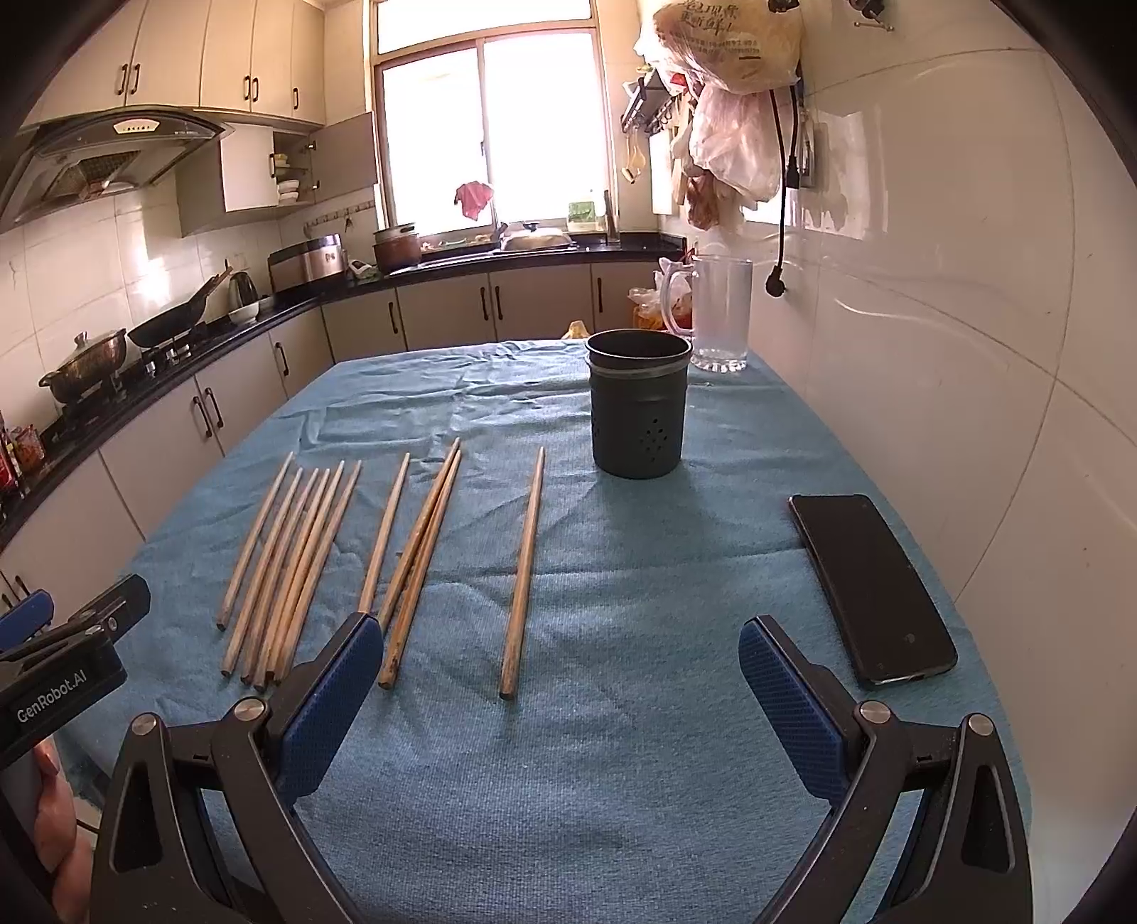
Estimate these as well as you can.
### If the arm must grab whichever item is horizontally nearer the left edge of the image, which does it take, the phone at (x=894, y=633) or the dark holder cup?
the dark holder cup

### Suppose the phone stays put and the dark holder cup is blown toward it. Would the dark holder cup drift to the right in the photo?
yes

